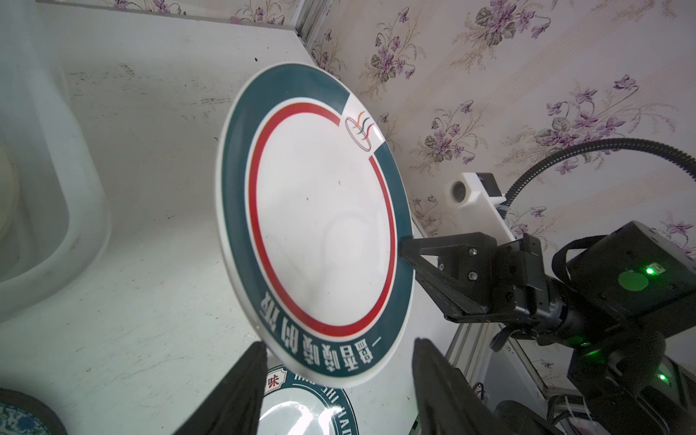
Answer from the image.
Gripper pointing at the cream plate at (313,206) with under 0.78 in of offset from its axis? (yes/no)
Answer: No
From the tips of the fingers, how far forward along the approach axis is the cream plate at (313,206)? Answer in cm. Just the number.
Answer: 7.8
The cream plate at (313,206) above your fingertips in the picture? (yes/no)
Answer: Yes
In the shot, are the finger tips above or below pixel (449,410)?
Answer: Above
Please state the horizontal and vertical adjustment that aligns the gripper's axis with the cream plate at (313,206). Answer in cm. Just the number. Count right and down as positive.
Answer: [-2.0, -2.3]
